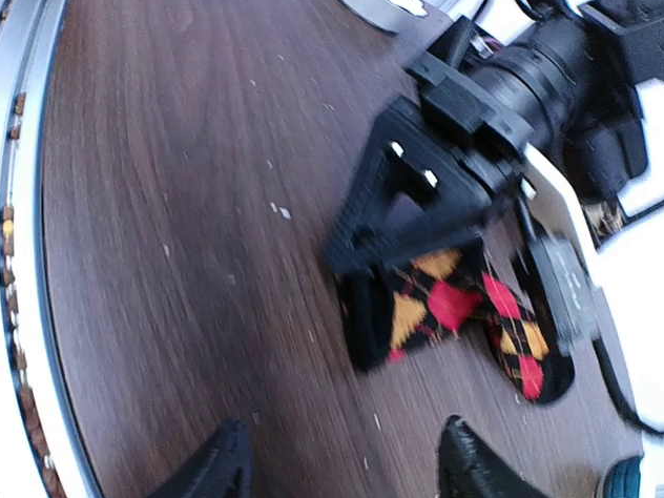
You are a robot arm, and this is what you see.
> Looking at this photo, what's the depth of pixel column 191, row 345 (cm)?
14.0 cm
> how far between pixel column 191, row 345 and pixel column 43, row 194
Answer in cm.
9.8 cm
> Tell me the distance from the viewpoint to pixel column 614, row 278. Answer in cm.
50.7 cm
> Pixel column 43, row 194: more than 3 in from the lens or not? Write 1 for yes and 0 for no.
1
